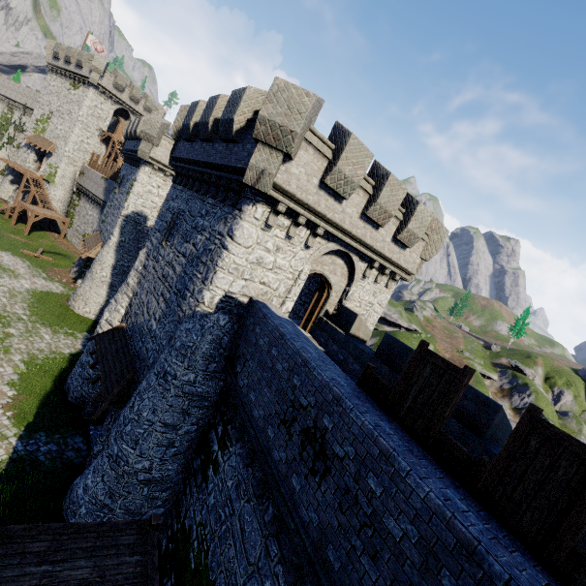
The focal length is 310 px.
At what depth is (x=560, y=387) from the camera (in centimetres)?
5697

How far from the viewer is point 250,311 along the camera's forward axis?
1118 cm

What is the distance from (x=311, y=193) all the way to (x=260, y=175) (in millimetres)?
2016

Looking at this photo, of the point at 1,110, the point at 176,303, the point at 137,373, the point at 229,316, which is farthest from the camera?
the point at 1,110

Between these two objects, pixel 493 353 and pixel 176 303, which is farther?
pixel 493 353

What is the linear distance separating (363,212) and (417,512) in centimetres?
1019

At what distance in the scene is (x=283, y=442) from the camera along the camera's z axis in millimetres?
7330

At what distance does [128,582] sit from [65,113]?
52.8 meters

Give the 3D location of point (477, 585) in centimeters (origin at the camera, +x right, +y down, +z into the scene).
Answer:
(216, 342, 365)

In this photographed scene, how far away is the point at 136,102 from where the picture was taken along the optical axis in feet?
146

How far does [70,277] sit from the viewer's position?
1276 inches

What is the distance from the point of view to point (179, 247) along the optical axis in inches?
546

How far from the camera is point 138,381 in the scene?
43.1ft

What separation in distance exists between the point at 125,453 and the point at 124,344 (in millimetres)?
5723

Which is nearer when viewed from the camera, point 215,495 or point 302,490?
point 302,490

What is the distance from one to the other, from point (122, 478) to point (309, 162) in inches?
491

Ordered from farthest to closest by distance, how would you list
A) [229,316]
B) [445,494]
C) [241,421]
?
[229,316]
[241,421]
[445,494]

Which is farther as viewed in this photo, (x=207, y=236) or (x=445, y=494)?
(x=207, y=236)

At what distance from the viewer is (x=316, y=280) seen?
1860cm

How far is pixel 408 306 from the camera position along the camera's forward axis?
74569 millimetres

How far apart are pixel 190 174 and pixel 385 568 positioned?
49.3 feet

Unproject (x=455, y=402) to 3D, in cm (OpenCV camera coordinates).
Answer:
(287, 192, 545)

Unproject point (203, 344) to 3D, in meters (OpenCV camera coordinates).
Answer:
(-3.06, 1.76, 10.78)
